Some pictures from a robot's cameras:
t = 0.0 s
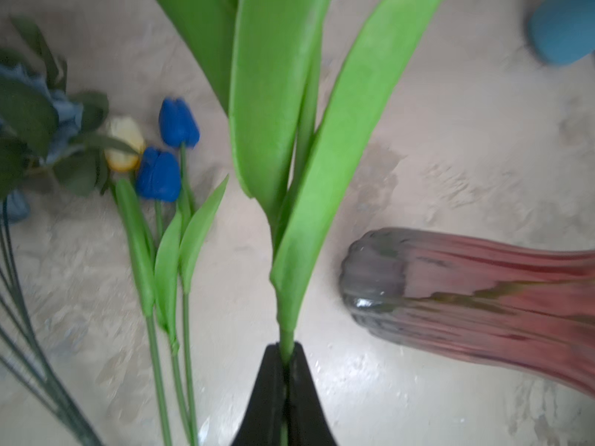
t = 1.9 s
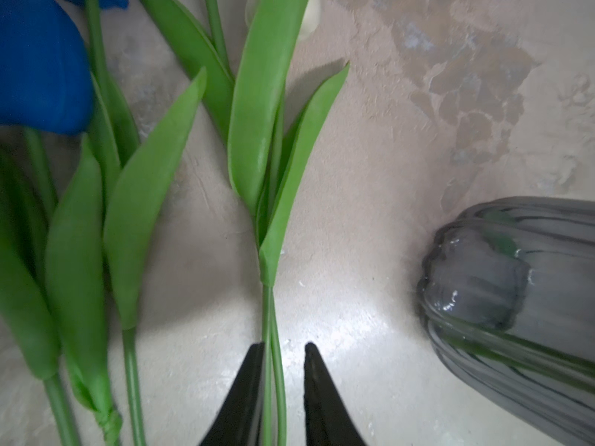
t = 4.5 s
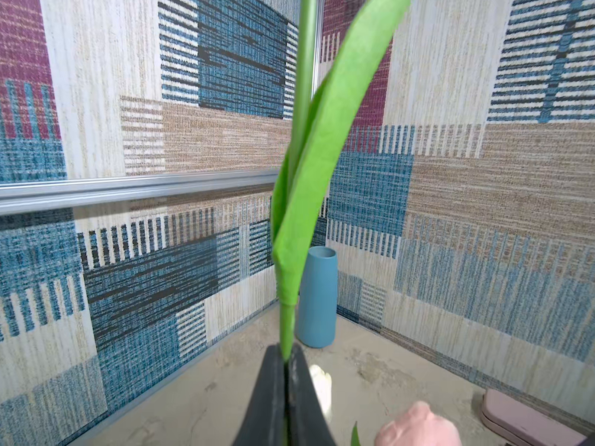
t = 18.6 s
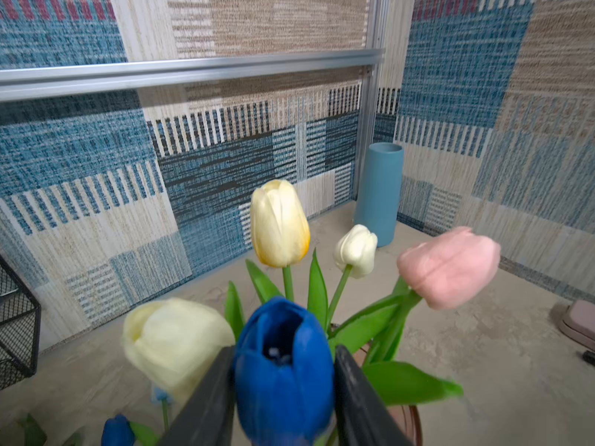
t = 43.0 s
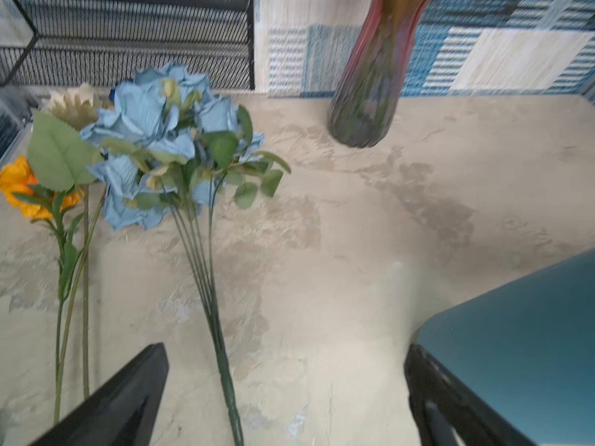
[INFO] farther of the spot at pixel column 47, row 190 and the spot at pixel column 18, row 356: The spot at pixel column 47, row 190.
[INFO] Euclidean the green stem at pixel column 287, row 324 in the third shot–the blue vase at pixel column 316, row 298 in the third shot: 52 cm.
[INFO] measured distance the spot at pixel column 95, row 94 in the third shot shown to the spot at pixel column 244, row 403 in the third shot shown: 54 cm.
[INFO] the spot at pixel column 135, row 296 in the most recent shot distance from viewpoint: 26 cm.
